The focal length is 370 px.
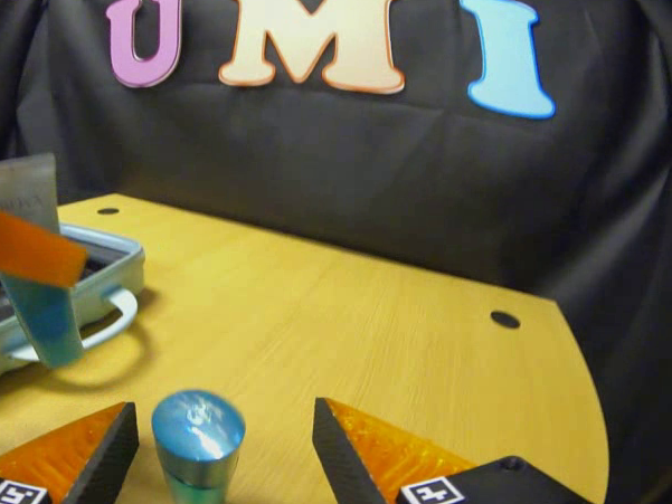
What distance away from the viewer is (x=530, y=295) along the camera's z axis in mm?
700

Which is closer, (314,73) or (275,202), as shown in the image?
(314,73)

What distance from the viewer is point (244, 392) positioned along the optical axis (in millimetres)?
326

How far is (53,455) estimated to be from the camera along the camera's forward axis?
0.236ft

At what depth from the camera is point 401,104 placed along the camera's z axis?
0.65 m

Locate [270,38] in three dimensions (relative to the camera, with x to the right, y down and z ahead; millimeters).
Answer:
(-104, -523, 640)

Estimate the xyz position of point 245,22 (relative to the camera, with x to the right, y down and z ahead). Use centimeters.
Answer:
(-15.4, -57.8, 62.6)

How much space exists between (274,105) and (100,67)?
536 millimetres

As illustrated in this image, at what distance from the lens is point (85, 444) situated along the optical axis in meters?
0.09

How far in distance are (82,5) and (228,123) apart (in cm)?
71.3

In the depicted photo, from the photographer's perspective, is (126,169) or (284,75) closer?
(284,75)

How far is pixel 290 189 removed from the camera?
2.466 feet

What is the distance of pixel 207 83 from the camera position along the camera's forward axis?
0.68m

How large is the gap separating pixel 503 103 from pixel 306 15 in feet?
1.47

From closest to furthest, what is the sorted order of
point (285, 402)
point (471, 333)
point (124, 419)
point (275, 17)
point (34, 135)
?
point (124, 419) < point (285, 402) < point (471, 333) < point (275, 17) < point (34, 135)

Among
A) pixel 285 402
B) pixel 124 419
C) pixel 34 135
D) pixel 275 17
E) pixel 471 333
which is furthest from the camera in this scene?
pixel 34 135

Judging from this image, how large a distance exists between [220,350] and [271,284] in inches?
7.57

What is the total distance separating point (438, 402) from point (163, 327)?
1.133 feet

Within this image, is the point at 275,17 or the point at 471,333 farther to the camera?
the point at 275,17

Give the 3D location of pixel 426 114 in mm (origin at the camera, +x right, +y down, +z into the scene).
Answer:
(194, -297, 647)

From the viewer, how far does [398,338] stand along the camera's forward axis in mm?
474

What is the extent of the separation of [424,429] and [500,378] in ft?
0.53

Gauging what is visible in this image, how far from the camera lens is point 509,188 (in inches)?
25.87
